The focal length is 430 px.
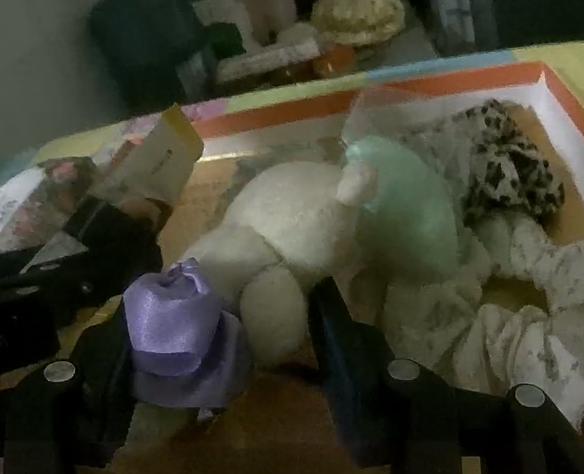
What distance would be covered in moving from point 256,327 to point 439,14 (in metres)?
1.992

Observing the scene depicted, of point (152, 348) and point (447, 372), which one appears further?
point (447, 372)

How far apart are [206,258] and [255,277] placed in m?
0.013

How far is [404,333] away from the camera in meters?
0.136

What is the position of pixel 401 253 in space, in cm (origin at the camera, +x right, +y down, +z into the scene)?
(3.8, 0.6, 14.9)

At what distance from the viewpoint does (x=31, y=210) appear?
21.7cm

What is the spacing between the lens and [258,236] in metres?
0.111

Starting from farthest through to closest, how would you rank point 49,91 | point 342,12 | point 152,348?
1. point 342,12
2. point 49,91
3. point 152,348

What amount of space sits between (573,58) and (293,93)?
24.3cm

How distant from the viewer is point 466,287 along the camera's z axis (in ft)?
0.466

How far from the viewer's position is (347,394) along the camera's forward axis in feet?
0.256

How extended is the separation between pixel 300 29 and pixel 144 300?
4.009 ft

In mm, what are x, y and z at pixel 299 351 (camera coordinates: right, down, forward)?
(2, 28, 102)

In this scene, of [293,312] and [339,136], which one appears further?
[339,136]

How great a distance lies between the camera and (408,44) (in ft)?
3.293

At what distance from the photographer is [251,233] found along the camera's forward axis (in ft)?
0.367

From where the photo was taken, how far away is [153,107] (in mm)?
986

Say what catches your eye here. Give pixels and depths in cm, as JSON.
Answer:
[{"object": "purple satin bow", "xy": [185, 337], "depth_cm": 8.4}]
